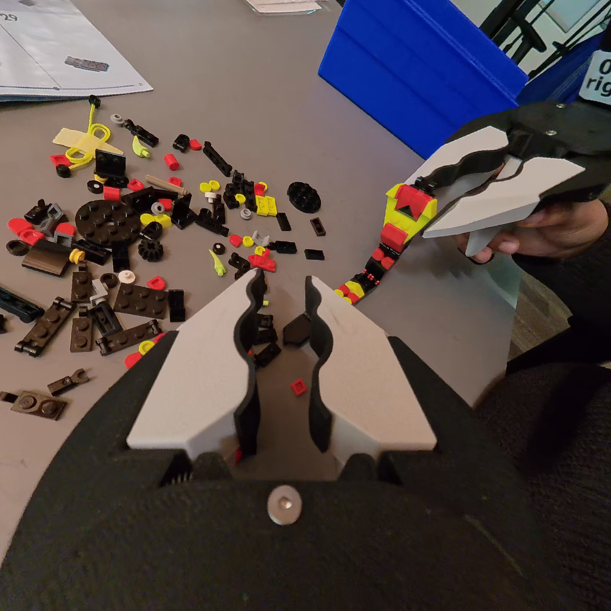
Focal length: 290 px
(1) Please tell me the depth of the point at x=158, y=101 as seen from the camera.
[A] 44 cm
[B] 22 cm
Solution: [B] 22 cm
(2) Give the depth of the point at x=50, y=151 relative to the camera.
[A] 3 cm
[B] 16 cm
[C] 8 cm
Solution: [B] 16 cm
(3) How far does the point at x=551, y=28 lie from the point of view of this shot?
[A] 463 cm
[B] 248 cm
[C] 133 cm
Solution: [A] 463 cm
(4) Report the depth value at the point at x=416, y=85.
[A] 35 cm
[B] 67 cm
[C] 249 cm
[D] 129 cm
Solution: [A] 35 cm
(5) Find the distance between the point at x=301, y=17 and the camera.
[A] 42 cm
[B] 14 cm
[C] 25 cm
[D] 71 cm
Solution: [A] 42 cm
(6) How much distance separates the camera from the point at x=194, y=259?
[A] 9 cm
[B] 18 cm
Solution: [B] 18 cm
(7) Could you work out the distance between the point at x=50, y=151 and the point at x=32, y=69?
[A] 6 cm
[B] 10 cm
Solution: [A] 6 cm
